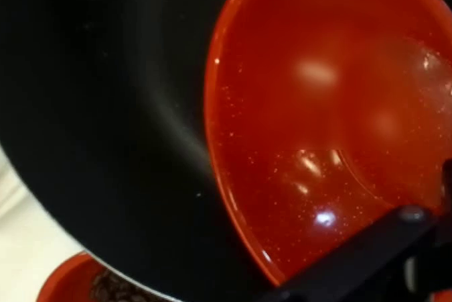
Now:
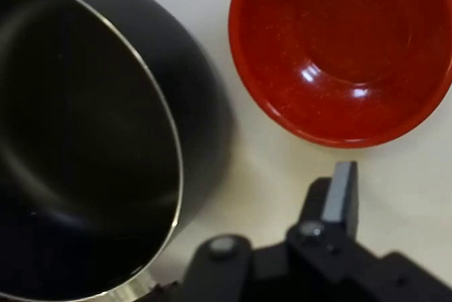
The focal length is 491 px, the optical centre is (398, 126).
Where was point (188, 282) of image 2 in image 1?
on the gripper
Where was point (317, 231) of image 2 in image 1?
on the gripper
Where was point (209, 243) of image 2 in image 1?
on the gripper
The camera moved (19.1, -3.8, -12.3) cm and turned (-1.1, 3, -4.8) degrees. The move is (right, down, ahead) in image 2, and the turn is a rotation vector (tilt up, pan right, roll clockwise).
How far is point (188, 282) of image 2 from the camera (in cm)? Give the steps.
In image 1: it moves with the camera, so can't triangulate
Estimated depth: about 9.6 cm
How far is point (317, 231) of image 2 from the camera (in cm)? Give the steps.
In image 1: it moves with the camera, so can't triangulate
Estimated depth: about 11.3 cm
